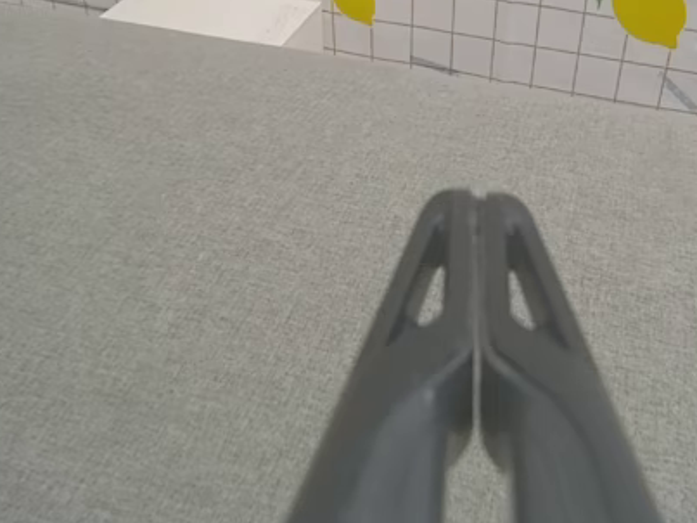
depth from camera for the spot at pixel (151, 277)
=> 0.310m
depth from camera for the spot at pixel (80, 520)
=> 0.246m
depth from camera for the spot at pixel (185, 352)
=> 0.285m
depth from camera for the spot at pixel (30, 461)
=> 0.258m
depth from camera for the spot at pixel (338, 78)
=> 0.412m
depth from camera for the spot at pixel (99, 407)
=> 0.270m
